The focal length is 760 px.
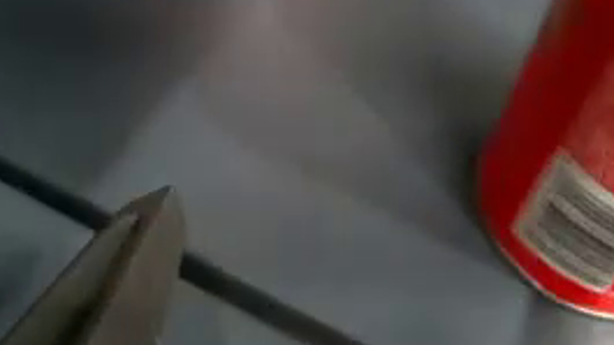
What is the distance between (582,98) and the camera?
13.1 centimetres

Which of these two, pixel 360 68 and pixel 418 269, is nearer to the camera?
pixel 418 269

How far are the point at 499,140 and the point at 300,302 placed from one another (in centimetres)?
5.9

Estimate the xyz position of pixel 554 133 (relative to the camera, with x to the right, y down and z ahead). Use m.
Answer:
(0.047, -0.008, 0.142)

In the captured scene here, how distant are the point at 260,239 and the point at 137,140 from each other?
0.04 m

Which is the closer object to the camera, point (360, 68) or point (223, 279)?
point (223, 279)

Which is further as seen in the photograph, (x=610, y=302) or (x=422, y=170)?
(x=422, y=170)

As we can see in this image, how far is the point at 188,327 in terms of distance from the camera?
17.1 centimetres

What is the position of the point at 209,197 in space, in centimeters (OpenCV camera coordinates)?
(-2.2, 0.7, 18.7)

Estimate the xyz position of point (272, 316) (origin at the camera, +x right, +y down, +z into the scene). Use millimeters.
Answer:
(-7, 32, 172)

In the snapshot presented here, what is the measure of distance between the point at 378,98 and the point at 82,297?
0.391ft

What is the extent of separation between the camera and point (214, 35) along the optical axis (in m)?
0.21

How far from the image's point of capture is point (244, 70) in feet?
0.68

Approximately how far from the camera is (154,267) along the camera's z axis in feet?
0.37

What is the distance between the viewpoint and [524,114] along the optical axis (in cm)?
15.4

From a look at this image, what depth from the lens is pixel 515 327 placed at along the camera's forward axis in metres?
0.17

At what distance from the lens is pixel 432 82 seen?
0.679ft

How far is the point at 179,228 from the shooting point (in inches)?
4.98

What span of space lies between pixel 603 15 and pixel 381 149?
0.08 meters

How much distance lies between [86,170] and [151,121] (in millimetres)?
20

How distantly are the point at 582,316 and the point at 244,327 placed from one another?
7.8 centimetres
